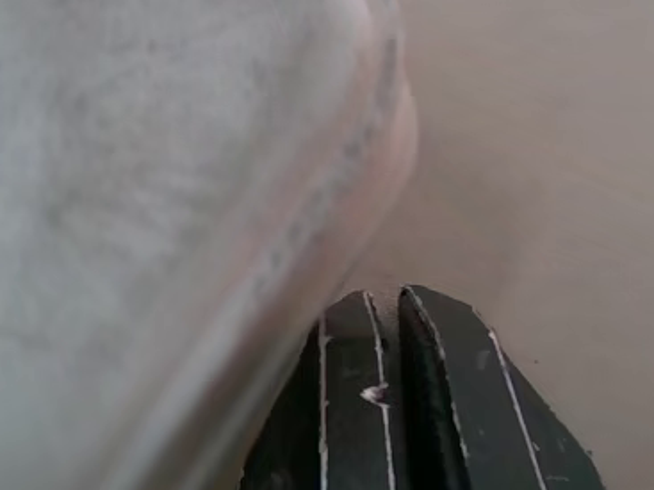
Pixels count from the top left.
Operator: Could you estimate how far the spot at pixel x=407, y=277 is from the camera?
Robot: ~9.4 cm
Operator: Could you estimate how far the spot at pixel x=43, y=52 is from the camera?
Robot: ~8.8 cm
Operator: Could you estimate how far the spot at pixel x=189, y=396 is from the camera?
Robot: ~7.7 cm
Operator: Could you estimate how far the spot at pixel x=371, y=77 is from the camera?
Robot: ~8.4 cm
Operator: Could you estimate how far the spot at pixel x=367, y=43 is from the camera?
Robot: ~8.4 cm
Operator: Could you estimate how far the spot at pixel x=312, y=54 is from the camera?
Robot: ~8.2 cm
